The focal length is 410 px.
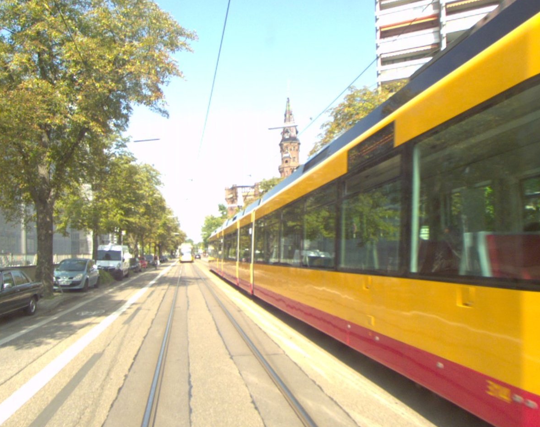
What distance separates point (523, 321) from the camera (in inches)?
106

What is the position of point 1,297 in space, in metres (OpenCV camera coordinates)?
(-6.55, 2.00, 9.01)

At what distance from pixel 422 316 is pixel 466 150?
1.42 m

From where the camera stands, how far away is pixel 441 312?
3487mm

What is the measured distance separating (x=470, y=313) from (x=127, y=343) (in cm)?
620

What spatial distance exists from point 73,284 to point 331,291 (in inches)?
587

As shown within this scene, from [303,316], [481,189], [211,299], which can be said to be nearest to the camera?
[481,189]

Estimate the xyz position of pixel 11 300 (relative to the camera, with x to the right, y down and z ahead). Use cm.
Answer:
(-653, 217, 939)

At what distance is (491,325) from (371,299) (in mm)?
1816

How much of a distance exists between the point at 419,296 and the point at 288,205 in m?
4.95

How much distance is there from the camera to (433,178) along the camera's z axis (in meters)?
4.26

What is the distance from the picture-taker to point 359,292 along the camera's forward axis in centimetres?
504

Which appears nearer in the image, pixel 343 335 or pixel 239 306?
pixel 343 335

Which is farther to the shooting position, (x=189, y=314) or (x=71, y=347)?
(x=189, y=314)

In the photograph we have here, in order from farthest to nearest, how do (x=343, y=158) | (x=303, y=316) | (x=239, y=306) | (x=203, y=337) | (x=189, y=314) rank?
(x=239, y=306)
(x=189, y=314)
(x=203, y=337)
(x=303, y=316)
(x=343, y=158)

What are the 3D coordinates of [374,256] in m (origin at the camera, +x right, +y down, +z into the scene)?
(1.11, 0.51, 4.83)

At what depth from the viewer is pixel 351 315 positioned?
5175 millimetres

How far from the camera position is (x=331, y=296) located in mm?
5949

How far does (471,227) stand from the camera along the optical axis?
23.1 feet

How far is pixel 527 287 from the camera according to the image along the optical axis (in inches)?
157

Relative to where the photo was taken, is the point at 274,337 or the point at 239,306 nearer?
the point at 274,337

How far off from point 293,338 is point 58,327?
5992 millimetres

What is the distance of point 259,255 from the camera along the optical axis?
12043 mm
